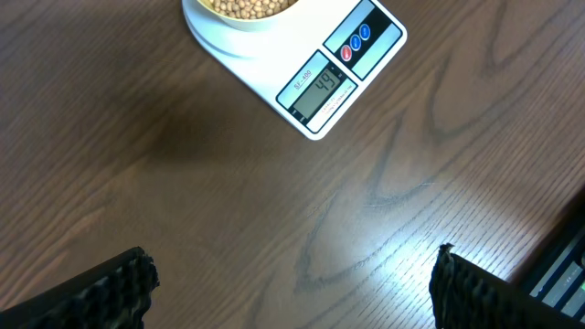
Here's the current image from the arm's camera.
What distance separates the pale yellow bowl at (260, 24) from the camera? Report lengths in inches.

9.9 inches.

Please give the horizontal and the vertical move that line up the jaws with the display. Report lengths in inches.

Right: 1.2 inches and up: 0.6 inches.

Along the tool's pointing axis, how far past the tip is the display? Report lengths in inches.

9.2 inches.

lateral delta fingertips to the pale yellow bowl
Report lengths in inches.

Left: 1.1 inches.

In the gripper frame, how far must I translate up or down so I'm aligned with the pale yellow bowl? Report lengths in inches.

Up: 2.7 inches.

